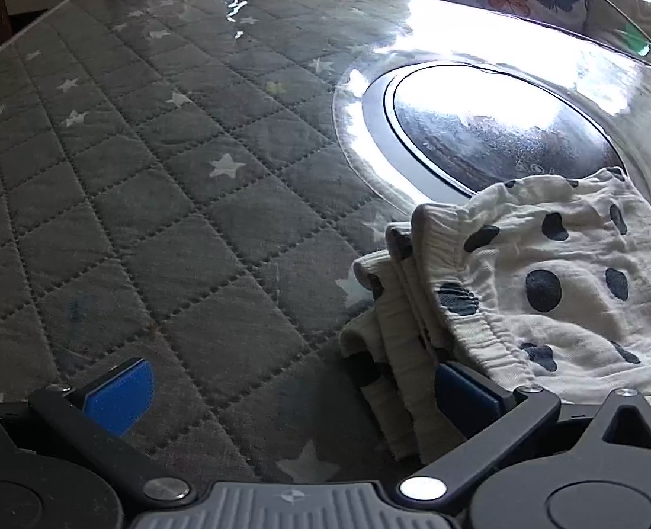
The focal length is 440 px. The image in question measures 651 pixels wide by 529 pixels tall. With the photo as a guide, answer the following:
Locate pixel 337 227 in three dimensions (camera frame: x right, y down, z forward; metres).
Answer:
(0.007, -0.021, 0.248)

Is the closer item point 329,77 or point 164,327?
point 164,327

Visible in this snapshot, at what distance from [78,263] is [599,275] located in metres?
0.286

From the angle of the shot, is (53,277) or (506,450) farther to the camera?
(53,277)

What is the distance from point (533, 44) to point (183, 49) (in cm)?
44.3

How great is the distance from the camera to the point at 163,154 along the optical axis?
27.5cm

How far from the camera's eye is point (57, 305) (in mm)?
198

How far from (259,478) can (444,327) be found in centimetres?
9.5

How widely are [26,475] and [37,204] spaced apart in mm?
241

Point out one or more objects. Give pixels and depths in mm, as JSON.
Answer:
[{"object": "grey quilted star-patterned table cover", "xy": [127, 207], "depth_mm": 245}, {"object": "round black cooktop", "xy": [494, 123], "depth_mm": 347}]

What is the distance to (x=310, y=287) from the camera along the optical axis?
221mm

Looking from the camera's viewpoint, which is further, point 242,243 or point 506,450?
point 242,243

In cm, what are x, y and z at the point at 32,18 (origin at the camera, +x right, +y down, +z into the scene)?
(-173.4, -149.2, 191.4)

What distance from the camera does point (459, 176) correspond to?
0.965 ft

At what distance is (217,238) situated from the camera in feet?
0.771

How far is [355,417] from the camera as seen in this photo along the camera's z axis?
0.181 meters

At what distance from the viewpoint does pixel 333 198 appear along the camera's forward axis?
0.862ft

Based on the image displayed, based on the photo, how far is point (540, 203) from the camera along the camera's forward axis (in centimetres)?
22.6
